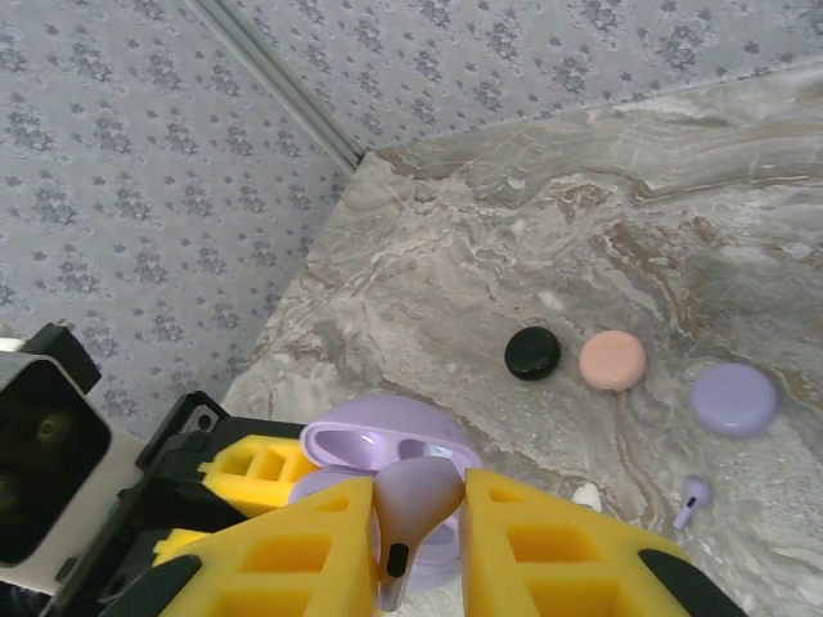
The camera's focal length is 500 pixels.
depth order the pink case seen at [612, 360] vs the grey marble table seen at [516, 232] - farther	grey marble table
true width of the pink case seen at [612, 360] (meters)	0.048
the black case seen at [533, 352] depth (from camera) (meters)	0.424
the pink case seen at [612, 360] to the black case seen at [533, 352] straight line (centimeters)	6.8
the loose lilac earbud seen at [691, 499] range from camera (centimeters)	31.2
